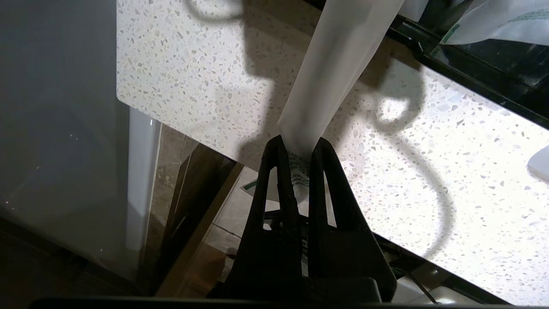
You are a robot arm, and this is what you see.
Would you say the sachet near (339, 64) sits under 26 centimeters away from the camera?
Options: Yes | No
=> Yes
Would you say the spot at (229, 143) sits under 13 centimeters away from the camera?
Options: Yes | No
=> No
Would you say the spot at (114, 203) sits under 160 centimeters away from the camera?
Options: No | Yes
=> Yes
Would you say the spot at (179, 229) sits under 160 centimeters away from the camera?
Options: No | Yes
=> Yes
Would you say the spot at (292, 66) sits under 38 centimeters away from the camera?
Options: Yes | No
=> Yes
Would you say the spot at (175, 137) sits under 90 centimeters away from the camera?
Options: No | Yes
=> Yes
